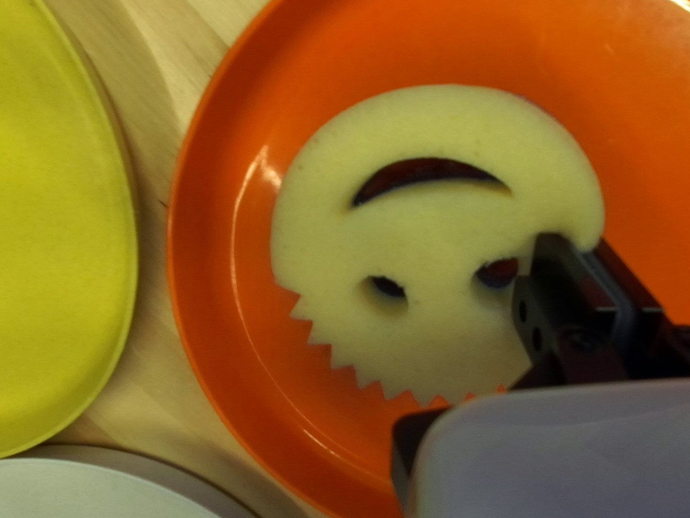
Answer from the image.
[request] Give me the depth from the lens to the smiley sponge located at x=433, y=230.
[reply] 16 centimetres
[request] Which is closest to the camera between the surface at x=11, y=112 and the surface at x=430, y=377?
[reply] the surface at x=430, y=377
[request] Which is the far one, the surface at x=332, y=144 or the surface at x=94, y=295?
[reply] the surface at x=94, y=295
